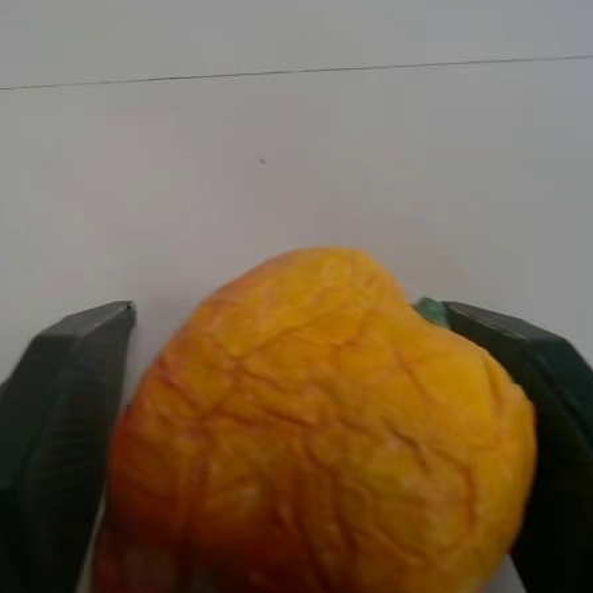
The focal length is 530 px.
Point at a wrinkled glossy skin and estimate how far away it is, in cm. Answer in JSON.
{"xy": [318, 444], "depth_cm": 5.8}
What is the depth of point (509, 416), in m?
0.063
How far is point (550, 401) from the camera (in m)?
0.067
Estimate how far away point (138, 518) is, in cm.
6.2
